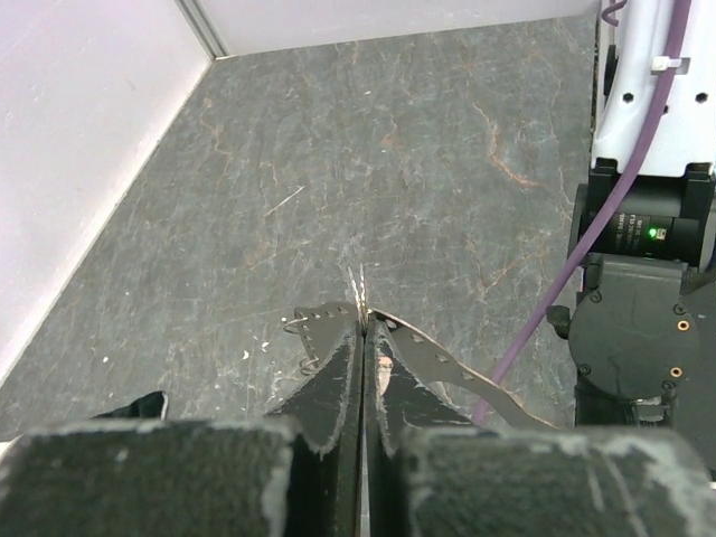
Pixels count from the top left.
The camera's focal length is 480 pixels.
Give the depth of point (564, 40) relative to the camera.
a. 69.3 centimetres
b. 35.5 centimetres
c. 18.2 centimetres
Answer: a.
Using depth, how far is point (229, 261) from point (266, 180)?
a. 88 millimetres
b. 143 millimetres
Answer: b.
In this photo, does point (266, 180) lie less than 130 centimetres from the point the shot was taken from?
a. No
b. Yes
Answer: b.
